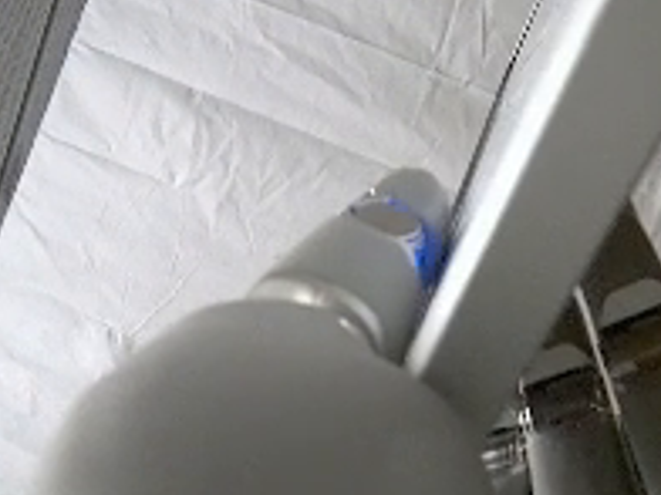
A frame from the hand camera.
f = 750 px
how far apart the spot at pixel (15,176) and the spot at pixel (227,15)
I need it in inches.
About 50.3 in, straight-line.
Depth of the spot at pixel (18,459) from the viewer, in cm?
I'd estimate 107.5 cm.
